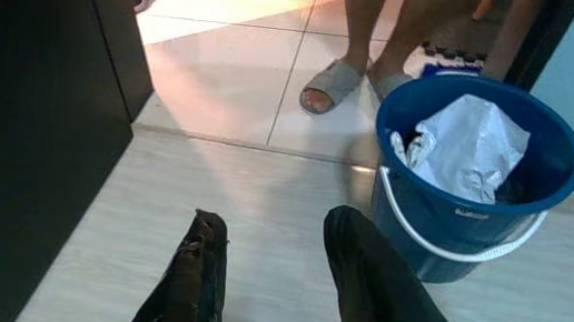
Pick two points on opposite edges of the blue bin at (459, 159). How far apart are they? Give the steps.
True size: about 29.7 cm
Endpoints: (400, 87), (525, 240)
Size in pixels = sqrt((525 - 400)^2 + (240 - 87)^2) = 198 px
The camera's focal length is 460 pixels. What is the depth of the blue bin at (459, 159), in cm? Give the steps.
Distance from the camera = focal length * true size / size in pixels = 460 * 29.7 / 198 = 69.0 cm
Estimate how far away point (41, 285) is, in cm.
87.0
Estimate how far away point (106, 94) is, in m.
0.963
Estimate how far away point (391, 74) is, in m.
1.119
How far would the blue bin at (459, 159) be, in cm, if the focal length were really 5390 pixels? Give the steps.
Distance from the camera = focal length * true size / size in pixels = 5390 * 29.7 / 198 = 808.5 cm
